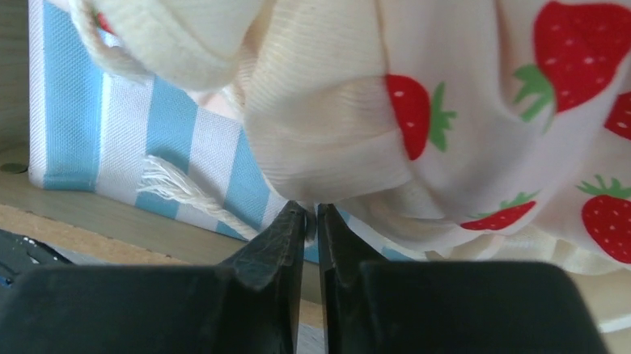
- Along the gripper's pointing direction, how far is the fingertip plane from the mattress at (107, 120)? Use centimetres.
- 2.9 cm in the pointing direction.
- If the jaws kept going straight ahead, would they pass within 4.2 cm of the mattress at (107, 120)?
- no
